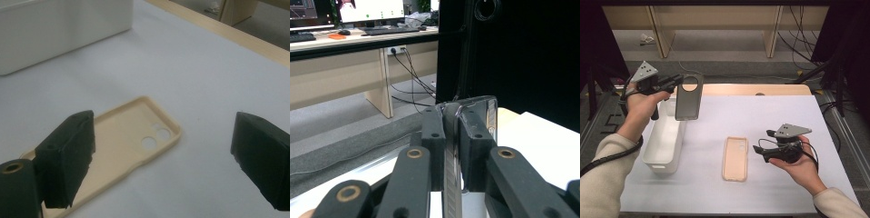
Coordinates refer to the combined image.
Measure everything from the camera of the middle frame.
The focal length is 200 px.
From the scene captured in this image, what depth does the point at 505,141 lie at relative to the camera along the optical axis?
0.522 meters

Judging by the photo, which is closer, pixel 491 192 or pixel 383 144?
pixel 491 192

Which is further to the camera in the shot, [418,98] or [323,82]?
[418,98]

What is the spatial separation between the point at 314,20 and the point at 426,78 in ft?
3.442

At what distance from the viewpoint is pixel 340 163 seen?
54.15 inches

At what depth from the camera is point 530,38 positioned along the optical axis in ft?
3.600

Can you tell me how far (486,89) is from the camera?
1.457 m

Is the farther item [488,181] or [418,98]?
[418,98]

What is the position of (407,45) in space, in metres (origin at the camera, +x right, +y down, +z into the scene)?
(-0.232, -0.528, 1.644)

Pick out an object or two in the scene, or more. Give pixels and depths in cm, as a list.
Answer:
- case [451,181]: 9.4 cm

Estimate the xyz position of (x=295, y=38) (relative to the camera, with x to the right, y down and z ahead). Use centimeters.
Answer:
(-96.8, -48.9, 134.3)

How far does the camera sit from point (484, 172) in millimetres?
81

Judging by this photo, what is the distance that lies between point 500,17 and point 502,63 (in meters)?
0.273

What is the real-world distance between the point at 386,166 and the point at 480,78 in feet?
3.781

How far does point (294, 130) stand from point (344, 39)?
98.2cm

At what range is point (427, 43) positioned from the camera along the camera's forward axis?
5.767 ft

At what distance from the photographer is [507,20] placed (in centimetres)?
116.8

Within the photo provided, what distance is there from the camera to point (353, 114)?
1938 mm
